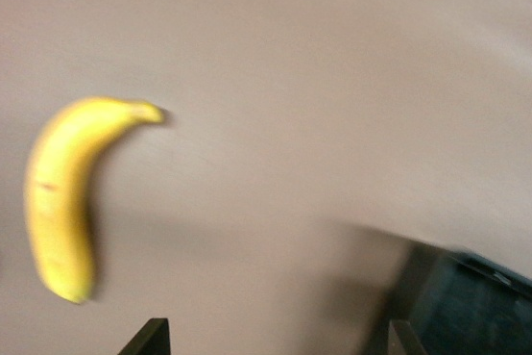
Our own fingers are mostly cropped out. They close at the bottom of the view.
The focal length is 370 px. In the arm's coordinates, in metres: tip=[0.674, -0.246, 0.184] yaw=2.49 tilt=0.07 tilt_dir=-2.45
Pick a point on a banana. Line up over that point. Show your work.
Banana: at (64, 190)
Spot straight below the gripper: (289, 261)
Gap right in the image ~ -0.191 m
Gap up in the image ~ 0.071 m
Image right, in the arm's axes = (cos(yaw), sin(yaw)) = (cos(2.49), sin(2.49)) = (-0.795, 0.606)
Image up, in the arm's axes = (-sin(yaw), cos(yaw)) = (-0.606, -0.795)
Move = gap right * image right + gap up * image up = -0.191 * (-0.795, 0.606) + 0.071 * (-0.606, -0.795) = (0.109, -0.172) m
New position = tip + move = (0.674, -0.246) + (0.109, -0.172) = (0.783, -0.418) m
Length of the move = sqrt(0.109**2 + (-0.172)**2) = 0.204 m
Lined up before moving (within 0.02 m)? 0.204 >= 0.02, so no
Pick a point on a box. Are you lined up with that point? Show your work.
Box: at (511, 340)
Spot straight below the gripper: (289, 261)
Gap right in the image ~ 0.210 m
Gap up in the image ~ -0.081 m
Image right, in the arm's axes = (cos(yaw), sin(yaw)) = (cos(2.49), sin(2.49)) = (-0.795, 0.606)
Image up, in the arm's axes = (-sin(yaw), cos(yaw)) = (-0.606, -0.795)
Move = gap right * image right + gap up * image up = 0.210 * (-0.795, 0.606) + (-0.081) * (-0.606, -0.795) = (-0.118, 0.192) m
New position = tip + move = (0.674, -0.246) + (-0.118, 0.192) = (0.556, -0.054) m
Length of the move = sqrt((-0.118)**2 + 0.192**2) = 0.225 m
Lined up (within 0.02 m)? 0.225 >= 0.02, so no
